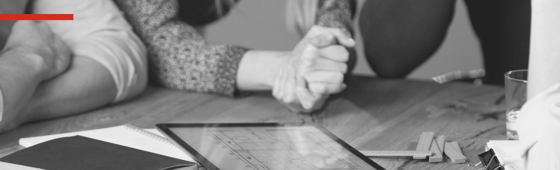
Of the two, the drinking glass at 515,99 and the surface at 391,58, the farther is the surface at 391,58.
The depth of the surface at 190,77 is 1.70 m.
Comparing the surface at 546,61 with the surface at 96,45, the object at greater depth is the surface at 96,45.
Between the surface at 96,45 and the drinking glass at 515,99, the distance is 0.78 m.
